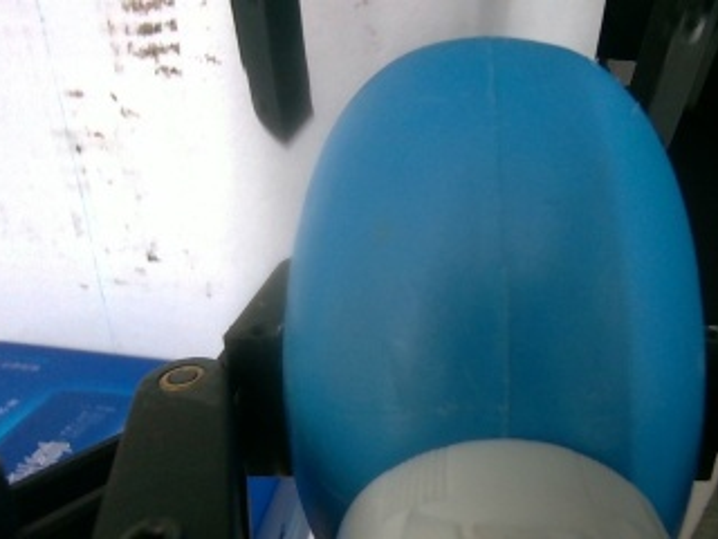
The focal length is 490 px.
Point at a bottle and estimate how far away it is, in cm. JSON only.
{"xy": [499, 281], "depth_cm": 6.3}
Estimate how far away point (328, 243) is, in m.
0.07
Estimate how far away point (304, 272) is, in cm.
7.3
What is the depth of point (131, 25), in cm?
26.2
